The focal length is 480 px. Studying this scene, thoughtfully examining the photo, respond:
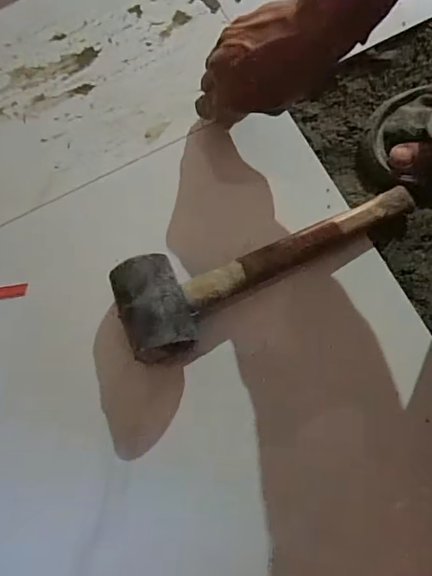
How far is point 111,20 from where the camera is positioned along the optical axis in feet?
1.599

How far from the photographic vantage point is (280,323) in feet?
1.406

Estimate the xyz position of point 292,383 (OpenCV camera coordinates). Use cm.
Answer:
(6.6, 8.4, 42.2)

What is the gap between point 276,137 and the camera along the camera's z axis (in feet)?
1.511

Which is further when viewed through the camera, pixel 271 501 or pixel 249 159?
pixel 249 159

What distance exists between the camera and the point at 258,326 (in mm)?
425

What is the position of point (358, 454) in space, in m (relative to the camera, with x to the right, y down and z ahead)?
(0.121, 0.141, 0.412)

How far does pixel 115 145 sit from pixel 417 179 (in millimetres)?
283

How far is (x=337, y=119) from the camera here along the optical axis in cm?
47.9

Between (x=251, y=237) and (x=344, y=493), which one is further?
(x=251, y=237)

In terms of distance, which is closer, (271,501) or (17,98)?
(271,501)

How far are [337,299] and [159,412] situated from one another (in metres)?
0.187

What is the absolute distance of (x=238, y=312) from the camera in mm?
421

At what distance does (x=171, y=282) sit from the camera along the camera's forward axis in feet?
1.252

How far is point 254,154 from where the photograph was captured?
0.455m

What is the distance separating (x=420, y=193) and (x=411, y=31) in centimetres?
18.3

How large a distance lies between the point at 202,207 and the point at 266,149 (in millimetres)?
82

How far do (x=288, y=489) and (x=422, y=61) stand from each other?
0.440 meters

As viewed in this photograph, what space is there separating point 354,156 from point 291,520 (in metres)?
0.332

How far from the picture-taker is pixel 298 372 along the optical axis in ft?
1.397

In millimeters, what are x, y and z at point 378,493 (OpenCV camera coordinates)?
(134, 170, 401)
